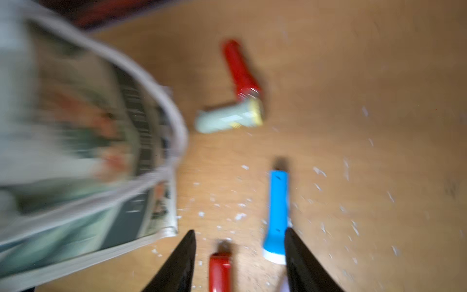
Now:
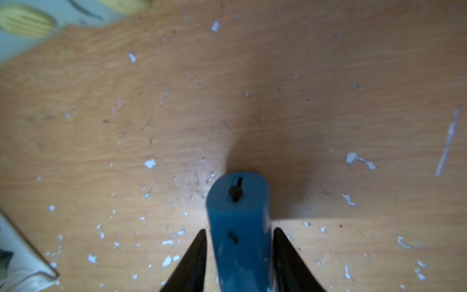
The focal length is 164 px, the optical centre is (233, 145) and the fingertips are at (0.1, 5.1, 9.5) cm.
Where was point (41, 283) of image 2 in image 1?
[170, 232]
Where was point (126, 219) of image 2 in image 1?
[226, 190]
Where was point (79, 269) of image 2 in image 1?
[192, 220]
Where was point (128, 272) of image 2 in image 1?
[216, 224]
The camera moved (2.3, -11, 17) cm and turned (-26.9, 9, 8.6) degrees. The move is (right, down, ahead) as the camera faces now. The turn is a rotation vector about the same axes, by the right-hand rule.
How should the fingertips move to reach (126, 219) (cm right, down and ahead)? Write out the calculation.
Same point in image 1: (226, 190)
Lens distortion: small
Corrected for the turn = (226, 190) rotated by (26.9, -9, -8.6) degrees = (201, 114)
Disparity in y = 114 - 219 = -105 px
Pixels from centre = 114 - 145 = -31 px
Depth = (focal length × move down - pixels from centre × move ahead) / disparity = (164 × (-11) - (-31) × 17) / (-105) = (-1804 - (-527)) / (-105) = -1277 / (-105) = 12.2 cm
Right of the camera ≈ -8.1 cm
Down from the camera ≈ 5.1 cm
Offset = (right, down, depth) - fingertips = (-8.1, 5.1, 12.2) - (0.1, 5.1, 9.5) = (-8.2, 0.0, 2.7) cm
Between the fingers? no
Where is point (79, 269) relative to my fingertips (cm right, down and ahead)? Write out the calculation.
Same point in image 1: (192, 220)
Lens distortion: small
Corrected for the turn = (192, 220) rotated by (26.9, -9, -8.6) degrees = (174, 147)
Disparity in y = 147 - 269 = -122 px
Pixels from centre = 147 - 145 = 2 px
Depth = (focal length × move down - pixels from centre × move ahead) / disparity = (164 × (-11) - 2 × 17) / (-122) = (-1804 - 34) / (-122) = -1838 / (-122) = 15.1 cm
Right of the camera ≈ -14.2 cm
Down from the camera ≈ 10.7 cm
Offset = (right, down, depth) - fingertips = (-14.2, 10.7, 15.1) - (0.1, 5.1, 9.5) = (-14.3, 5.6, 5.6) cm
Between the fingers? no
